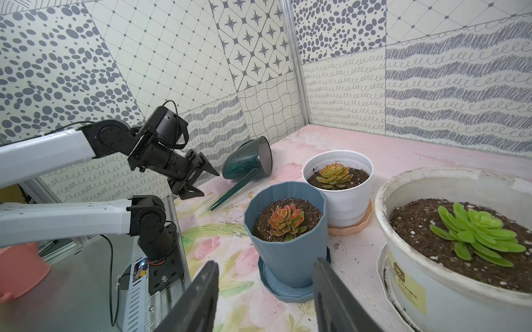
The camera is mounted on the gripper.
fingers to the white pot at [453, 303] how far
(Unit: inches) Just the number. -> 8.2
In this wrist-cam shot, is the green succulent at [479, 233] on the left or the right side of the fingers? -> right
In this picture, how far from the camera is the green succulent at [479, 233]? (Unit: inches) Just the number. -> 7.3
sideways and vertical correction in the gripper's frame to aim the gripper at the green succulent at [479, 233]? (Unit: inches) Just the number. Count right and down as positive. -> 8.4, 2.1
